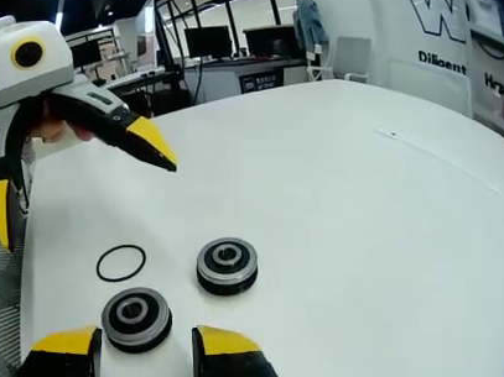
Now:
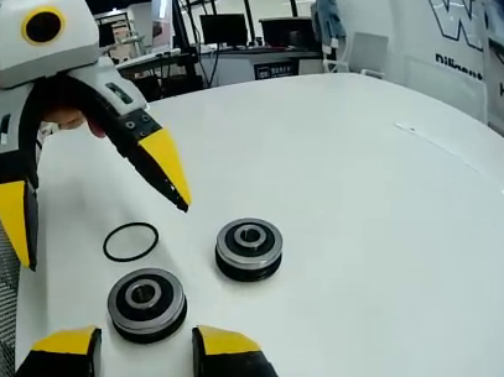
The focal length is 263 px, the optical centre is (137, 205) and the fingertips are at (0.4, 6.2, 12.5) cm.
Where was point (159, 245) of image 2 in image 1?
[146, 265]
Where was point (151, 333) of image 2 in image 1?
[141, 344]
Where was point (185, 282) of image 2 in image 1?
[169, 297]
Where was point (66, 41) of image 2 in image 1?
[48, 64]
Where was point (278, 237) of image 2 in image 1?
[253, 254]
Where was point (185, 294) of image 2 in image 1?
[169, 309]
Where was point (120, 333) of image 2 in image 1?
[114, 344]
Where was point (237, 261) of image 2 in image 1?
[215, 278]
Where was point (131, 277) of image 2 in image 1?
[121, 296]
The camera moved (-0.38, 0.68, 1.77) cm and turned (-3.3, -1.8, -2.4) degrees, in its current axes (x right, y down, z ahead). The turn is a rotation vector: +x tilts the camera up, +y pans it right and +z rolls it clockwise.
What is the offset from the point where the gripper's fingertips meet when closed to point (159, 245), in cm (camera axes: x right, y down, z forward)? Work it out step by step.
Match in image 1: (146, 265)
Lens distortion: small
With the camera's turn undone = (146, 265) rotated by (3.3, 1.8, 2.4) degrees = (152, 250)
Shift in x = 152 - 159 = -7 px, too small to triangulate
Depth by eye: about 19.5 cm
Right of the camera = (x - centre x) * depth / focal length = (159 - 137) * 19.5 / 263 = 1.6 cm
Down from the camera = (y - centre y) * depth / focal length = (245 - 205) * 19.5 / 263 = 3.0 cm
Offset = (right, down, depth) - fingertips = (1.6, 3.0, 19.5) - (0.4, 6.2, 12.5) = (1.2, -3.2, 7.0) cm
Between the fingers? no
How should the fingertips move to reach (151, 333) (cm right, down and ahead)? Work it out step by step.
Match in image 1: (141, 344)
Lens distortion: too large to triangulate
Depth by eye: about 12.1 cm
Right of the camera: about 0.7 cm
Down from the camera: about 6.4 cm
Offset = (right, down, depth) - fingertips = (0.7, 6.4, 12.1) - (0.4, 6.2, 12.5) = (0.3, 0.2, -0.4) cm
Between the fingers? yes
